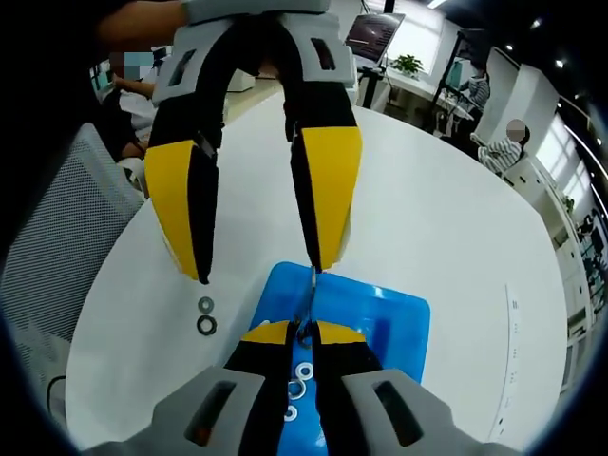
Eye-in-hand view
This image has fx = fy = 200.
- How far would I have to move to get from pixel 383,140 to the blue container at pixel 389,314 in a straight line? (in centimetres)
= 35.6
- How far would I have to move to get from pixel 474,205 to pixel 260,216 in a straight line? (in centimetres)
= 39.9
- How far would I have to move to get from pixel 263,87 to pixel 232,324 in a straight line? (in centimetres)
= 358.7
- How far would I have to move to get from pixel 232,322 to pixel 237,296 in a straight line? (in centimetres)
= 2.5
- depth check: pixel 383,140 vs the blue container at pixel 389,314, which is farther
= pixel 383,140
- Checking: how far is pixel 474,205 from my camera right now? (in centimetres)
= 29.6
